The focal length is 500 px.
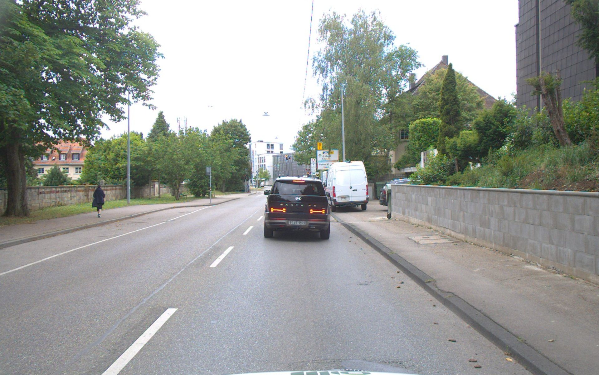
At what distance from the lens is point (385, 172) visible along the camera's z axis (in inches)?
1724

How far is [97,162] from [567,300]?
51108mm

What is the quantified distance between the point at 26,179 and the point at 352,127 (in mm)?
25786

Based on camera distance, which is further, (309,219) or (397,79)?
(397,79)

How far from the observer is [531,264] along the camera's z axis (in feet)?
27.6

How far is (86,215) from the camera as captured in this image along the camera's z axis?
26107mm

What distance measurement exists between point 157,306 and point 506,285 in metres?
4.76

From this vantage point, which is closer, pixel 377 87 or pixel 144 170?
pixel 377 87

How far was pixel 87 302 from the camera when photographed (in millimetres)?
6564

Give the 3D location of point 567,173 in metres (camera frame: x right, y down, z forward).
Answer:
(5.67, -0.23, 10.85)

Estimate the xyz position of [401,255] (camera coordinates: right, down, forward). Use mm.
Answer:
(1976, 1380, 10276)

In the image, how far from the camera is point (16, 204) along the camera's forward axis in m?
23.5

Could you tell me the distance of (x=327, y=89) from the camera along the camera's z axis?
44.5 metres

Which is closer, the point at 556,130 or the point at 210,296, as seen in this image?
the point at 210,296

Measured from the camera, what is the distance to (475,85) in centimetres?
4280

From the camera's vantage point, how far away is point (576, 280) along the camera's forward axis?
7083 millimetres

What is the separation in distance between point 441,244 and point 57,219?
19365mm

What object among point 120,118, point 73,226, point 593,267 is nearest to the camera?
point 593,267

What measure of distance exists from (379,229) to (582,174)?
21.1 feet

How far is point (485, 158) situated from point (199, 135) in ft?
136

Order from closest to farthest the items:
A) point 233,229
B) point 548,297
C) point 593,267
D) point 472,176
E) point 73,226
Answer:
point 548,297 → point 593,267 → point 472,176 → point 233,229 → point 73,226

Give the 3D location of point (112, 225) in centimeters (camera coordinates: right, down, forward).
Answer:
(-815, 167, 2144)

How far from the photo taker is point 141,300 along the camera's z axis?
6591 millimetres
